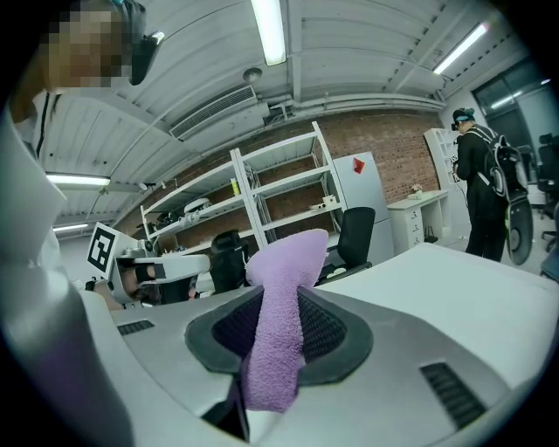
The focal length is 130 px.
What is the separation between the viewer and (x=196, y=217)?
152.8 centimetres

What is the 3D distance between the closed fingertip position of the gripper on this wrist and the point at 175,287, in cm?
16.0

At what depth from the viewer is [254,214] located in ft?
4.845

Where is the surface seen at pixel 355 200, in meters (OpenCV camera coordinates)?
(0.856, -0.257, 1.396)

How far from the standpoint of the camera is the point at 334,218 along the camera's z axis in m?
1.950

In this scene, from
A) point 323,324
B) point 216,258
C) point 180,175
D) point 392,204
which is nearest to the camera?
point 323,324

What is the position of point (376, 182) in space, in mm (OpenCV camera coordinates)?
(1150, -487, 1341)

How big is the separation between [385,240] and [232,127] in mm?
2687

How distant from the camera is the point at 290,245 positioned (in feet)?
0.446

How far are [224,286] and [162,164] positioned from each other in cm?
287.4

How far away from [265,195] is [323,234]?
1.945 m

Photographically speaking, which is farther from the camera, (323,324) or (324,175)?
(324,175)

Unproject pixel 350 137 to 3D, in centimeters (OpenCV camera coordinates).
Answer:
(120.9, -147.6, 189.7)

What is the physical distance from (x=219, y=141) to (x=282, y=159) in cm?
113.7

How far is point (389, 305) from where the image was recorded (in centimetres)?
27.4

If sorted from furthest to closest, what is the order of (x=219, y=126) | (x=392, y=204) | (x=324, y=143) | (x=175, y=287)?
(x=392, y=204) → (x=219, y=126) → (x=324, y=143) → (x=175, y=287)

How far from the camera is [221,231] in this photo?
2230 mm

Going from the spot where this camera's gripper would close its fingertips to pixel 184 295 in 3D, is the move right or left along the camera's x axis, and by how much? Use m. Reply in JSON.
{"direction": "left", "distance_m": 0.142}

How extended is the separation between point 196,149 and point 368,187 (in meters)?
2.647

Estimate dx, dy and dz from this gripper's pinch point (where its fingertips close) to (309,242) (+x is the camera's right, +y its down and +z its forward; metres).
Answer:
(0.038, -0.032, 0.032)

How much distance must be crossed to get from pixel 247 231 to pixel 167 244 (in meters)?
2.265

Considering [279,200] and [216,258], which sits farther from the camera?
[279,200]

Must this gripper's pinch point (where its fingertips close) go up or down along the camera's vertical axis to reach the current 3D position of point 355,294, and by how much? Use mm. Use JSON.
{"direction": "down", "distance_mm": 189}

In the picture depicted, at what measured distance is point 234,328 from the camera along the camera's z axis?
0.217ft

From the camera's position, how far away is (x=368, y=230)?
0.770 m

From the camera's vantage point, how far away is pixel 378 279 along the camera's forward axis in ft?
1.292

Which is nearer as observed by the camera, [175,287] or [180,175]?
[175,287]
